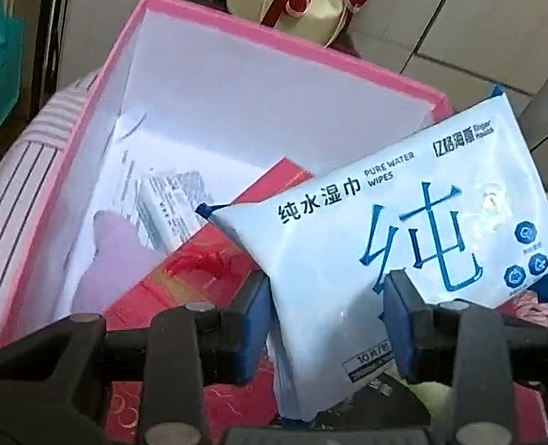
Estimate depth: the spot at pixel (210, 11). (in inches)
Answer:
Around 11.5 inches
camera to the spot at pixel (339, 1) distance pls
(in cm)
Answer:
Around 73.3 centimeters
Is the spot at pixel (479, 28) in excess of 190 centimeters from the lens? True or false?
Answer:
False
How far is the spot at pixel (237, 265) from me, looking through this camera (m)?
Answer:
Around 0.254 meters
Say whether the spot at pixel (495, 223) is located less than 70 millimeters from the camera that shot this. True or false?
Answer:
False
